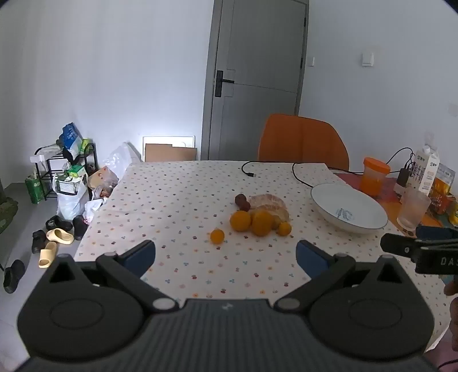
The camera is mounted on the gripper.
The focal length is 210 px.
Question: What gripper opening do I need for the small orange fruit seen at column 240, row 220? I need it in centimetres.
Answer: 4 cm

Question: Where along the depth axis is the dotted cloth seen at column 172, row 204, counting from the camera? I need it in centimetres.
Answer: 44 cm

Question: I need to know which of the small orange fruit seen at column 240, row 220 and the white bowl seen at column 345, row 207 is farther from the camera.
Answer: the white bowl

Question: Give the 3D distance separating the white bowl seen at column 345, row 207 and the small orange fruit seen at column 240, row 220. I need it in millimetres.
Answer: 303 mm

